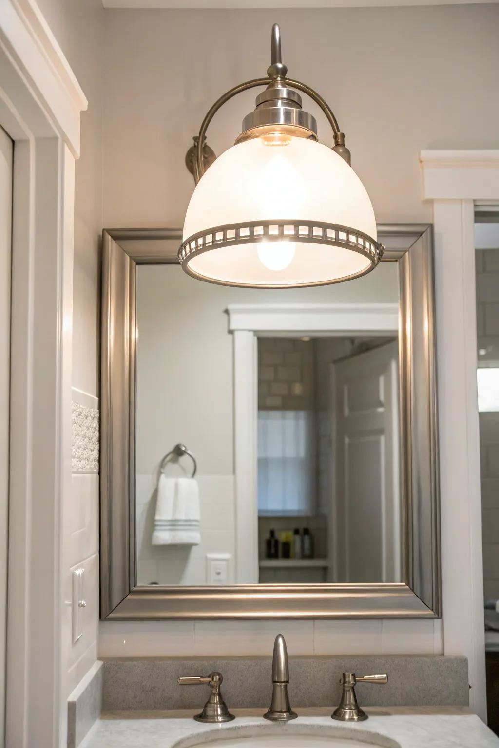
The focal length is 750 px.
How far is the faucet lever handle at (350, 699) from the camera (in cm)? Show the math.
Edges: (331, 717), (387, 675)
Physical span ≈ 14.3 cm
Span in pixels = √((387 - 331)² + (717 - 675)²) = 70 px
Depth = focal length × physical span / span in pixels = 750 × 14.3 / 70 = 153.2 cm
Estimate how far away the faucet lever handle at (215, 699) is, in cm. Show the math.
Edges: (178, 677), (233, 720)
Physical span ≈ 14.1 cm
Span in pixels = √((233 - 178)² + (720 - 677)²) = 70 px
Depth = focal length × physical span / span in pixels = 750 × 14.1 / 70 = 151.1 cm
